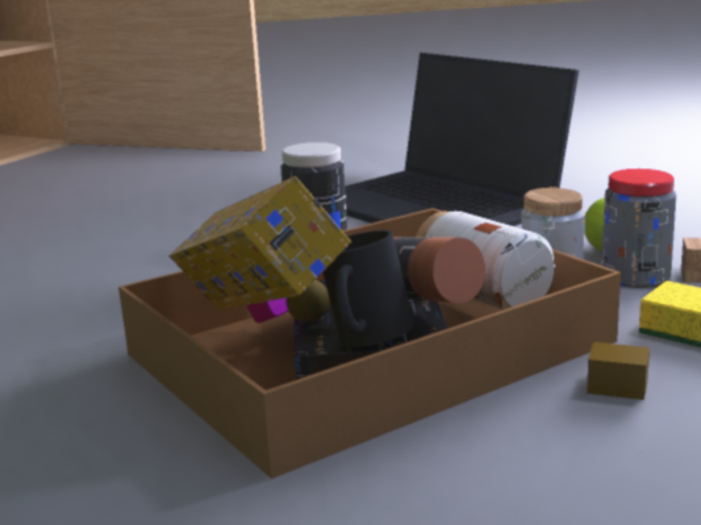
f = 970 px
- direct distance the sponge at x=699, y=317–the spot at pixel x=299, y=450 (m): 0.427
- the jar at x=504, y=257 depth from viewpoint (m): 0.915
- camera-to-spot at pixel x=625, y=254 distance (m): 1.088
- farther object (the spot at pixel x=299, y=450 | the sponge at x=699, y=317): sponge at x=699, y=317
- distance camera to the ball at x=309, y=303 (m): 0.922
